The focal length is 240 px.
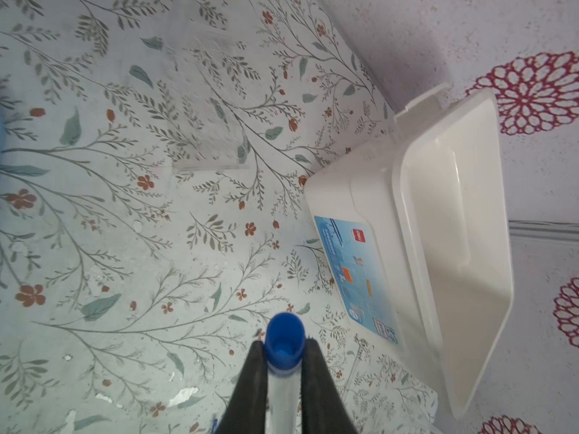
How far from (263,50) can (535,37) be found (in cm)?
36.8

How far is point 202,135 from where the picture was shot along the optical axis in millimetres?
275

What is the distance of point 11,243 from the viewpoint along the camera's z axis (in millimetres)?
195

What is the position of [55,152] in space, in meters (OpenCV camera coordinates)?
(-0.203, -0.053, 0.207)

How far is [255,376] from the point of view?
7.3 cm

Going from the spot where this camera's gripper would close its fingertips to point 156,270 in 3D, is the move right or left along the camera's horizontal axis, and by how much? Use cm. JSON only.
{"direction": "left", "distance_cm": 13.9}

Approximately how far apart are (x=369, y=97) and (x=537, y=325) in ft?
2.290

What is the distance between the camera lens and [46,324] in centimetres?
21.0

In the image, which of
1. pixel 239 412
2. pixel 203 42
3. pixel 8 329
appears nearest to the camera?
pixel 239 412

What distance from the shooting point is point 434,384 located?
0.960 ft

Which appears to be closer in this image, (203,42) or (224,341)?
(203,42)

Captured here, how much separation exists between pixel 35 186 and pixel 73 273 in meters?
0.076

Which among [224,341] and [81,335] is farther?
[224,341]

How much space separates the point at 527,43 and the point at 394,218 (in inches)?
13.65

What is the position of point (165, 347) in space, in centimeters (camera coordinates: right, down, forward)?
(-13.6, 13.4, 26.6)

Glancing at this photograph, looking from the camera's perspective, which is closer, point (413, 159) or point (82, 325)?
point (413, 159)

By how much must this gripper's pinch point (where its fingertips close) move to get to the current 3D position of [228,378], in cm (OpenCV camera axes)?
(-7.6, 14.2, 21.5)

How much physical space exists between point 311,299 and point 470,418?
2.103 feet

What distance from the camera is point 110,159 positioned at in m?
0.229

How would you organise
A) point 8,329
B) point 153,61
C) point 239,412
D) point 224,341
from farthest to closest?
point 224,341, point 153,61, point 8,329, point 239,412

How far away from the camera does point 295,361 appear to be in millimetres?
84

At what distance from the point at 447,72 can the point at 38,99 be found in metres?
0.547

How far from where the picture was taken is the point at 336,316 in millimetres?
416

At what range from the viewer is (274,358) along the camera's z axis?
0.084 meters

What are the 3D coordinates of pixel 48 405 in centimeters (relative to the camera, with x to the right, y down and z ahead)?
(-21.4, 15.7, 21.4)

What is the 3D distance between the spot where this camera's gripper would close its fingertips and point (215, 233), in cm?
21.6

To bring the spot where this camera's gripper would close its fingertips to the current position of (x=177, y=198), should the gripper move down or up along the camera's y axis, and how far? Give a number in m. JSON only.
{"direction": "up", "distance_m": 0.069}
